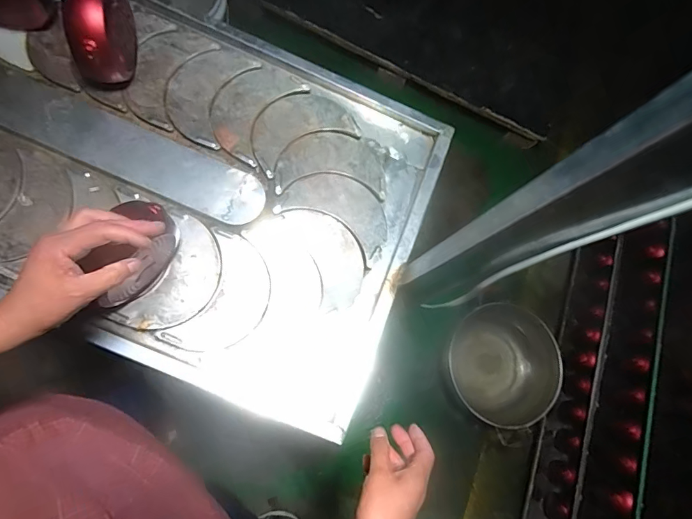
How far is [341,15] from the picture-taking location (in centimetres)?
150.5

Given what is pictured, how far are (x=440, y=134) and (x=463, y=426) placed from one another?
0.935 metres

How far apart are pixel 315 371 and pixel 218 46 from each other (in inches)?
21.63

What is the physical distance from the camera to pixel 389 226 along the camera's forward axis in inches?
28.02

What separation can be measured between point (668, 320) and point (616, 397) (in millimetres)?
225

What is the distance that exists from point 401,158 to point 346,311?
28.7 cm

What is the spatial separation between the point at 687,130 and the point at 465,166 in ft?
4.646

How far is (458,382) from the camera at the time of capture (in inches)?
48.75

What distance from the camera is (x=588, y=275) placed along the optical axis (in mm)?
1331

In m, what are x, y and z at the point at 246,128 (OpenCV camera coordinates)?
(-0.160, -0.210, 0.702)

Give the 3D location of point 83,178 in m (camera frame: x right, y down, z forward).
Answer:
(-0.380, -0.118, 0.631)

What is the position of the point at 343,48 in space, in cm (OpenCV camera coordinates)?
(-0.8, -71.3, 147.6)

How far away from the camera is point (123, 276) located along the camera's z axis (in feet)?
1.337

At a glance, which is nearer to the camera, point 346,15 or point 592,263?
point 592,263

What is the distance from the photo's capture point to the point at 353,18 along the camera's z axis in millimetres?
1506

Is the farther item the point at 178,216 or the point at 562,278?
the point at 562,278

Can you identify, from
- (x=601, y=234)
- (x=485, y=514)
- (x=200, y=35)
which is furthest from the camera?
(x=485, y=514)

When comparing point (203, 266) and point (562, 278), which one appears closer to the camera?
point (203, 266)

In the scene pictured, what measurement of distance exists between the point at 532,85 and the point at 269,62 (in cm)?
107.0

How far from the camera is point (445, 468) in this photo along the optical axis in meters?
1.322

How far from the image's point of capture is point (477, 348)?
1.280 metres

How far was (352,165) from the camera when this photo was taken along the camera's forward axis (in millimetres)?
721

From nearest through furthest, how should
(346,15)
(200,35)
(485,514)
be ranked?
(200,35) < (485,514) < (346,15)
